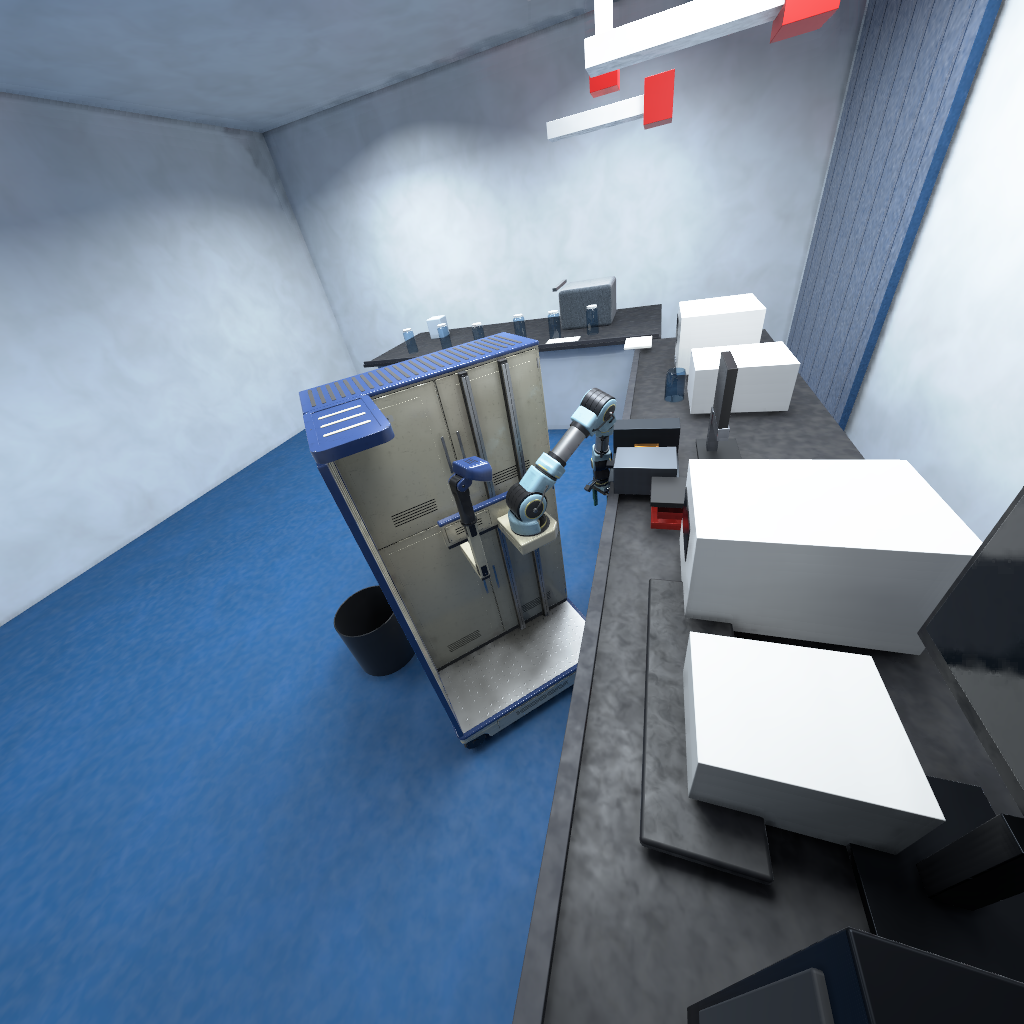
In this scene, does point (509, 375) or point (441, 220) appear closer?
point (509, 375)

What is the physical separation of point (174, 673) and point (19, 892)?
0.94m

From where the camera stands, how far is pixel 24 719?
2.20 meters

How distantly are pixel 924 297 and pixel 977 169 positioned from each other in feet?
1.77

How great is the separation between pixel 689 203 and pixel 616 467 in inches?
162.18

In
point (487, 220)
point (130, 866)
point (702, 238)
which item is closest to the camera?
point (130, 866)

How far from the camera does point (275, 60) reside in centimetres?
313.6

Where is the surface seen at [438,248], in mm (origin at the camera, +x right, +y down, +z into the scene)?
(-918, -3290, 4849)

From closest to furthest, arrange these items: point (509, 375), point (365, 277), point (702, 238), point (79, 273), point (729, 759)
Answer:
point (729, 759) < point (509, 375) < point (79, 273) < point (702, 238) < point (365, 277)

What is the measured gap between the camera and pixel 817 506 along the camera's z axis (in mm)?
857

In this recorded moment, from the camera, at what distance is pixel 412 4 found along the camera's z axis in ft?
9.10

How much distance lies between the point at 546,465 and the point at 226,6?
3712 millimetres

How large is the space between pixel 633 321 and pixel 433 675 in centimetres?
372.2

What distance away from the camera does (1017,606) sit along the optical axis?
44.8 centimetres

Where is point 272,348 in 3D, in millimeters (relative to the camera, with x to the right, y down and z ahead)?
(-3022, -2063, 4901)

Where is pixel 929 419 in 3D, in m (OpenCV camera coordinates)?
(2.220, -0.492, 2.065)

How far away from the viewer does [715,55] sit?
3.32 meters

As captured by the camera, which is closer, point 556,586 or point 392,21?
point 556,586

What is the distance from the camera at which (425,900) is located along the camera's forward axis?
1.32m

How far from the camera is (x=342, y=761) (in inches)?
68.07

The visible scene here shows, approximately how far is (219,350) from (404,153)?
3.02 m

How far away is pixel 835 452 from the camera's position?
154.1 centimetres

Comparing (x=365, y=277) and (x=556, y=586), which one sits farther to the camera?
(x=365, y=277)
